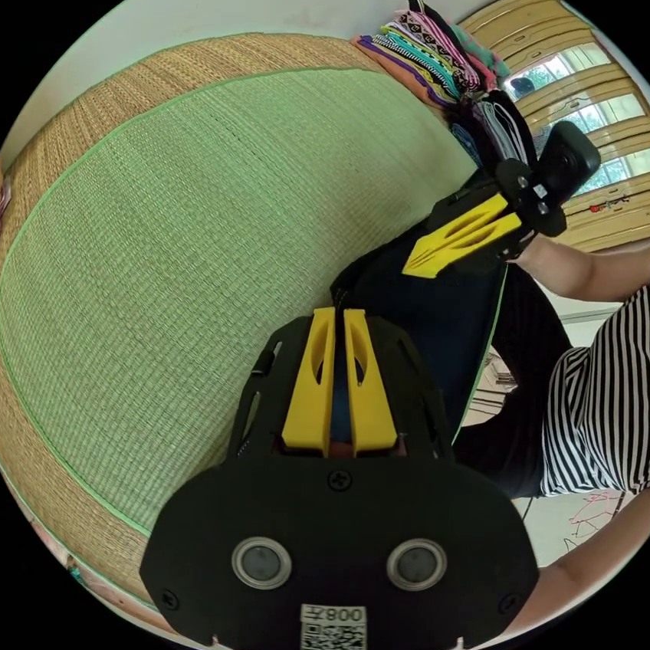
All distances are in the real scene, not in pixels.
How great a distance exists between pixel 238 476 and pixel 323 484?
0.024m

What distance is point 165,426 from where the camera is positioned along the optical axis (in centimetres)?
19.6

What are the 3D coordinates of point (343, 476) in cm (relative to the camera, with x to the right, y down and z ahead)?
(0.4, 4.2, 5.1)

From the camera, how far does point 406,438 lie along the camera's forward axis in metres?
0.062

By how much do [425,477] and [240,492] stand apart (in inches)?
1.98

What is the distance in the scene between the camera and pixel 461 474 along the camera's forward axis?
4.4cm

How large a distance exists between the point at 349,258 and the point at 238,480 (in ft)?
1.020

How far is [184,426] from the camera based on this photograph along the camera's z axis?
20.7 centimetres

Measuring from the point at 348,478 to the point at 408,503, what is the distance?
0.018m

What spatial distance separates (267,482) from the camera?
0.049 m

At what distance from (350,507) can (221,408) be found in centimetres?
23.2

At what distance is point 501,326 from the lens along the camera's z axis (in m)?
0.551

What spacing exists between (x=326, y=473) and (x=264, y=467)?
0.057ft

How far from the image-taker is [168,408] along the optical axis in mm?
201

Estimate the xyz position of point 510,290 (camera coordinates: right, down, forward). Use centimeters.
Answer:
(61.2, -11.2, 54.6)

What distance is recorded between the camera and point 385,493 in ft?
0.146

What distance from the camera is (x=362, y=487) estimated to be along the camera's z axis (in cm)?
4.7

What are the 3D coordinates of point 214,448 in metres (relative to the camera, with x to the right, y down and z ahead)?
(-0.135, 0.147, 0.219)
